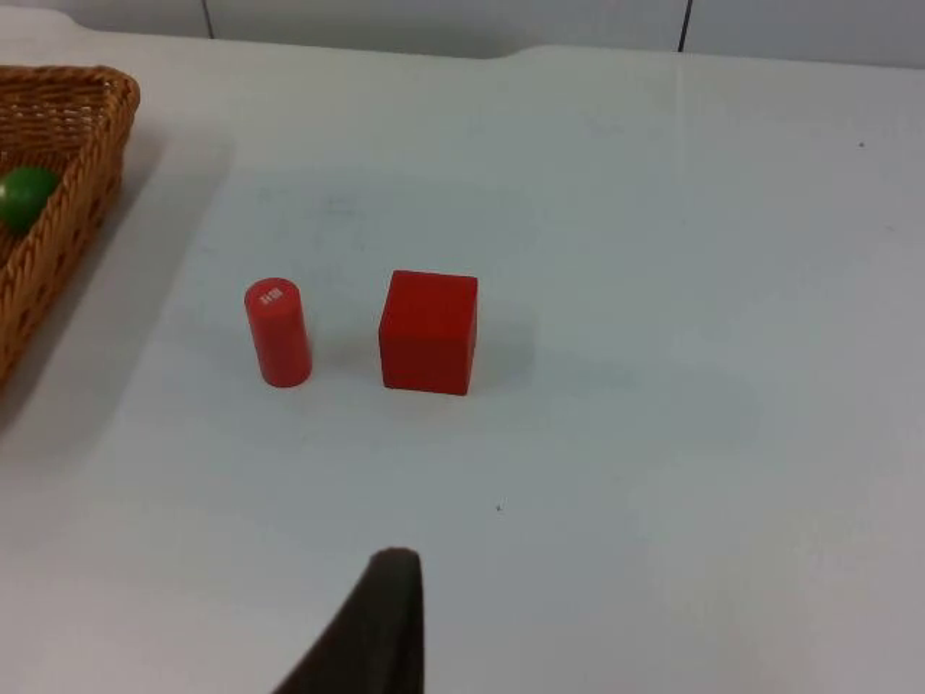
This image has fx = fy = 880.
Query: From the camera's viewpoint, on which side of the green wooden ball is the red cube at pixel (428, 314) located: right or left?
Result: right
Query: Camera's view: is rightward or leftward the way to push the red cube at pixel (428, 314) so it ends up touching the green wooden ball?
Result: leftward
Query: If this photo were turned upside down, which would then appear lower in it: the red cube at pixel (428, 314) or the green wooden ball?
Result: the green wooden ball
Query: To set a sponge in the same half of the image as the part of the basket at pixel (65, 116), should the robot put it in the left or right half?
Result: left
